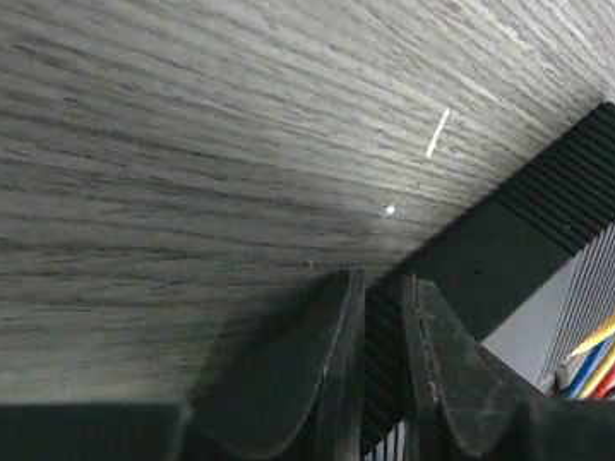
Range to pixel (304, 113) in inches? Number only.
4.3
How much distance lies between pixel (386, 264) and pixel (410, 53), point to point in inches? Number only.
2.2
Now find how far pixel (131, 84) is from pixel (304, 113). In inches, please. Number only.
1.2
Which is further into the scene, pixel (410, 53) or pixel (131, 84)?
pixel (410, 53)
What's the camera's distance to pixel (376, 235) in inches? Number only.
5.8
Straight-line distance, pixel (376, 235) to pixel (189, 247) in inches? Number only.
1.9
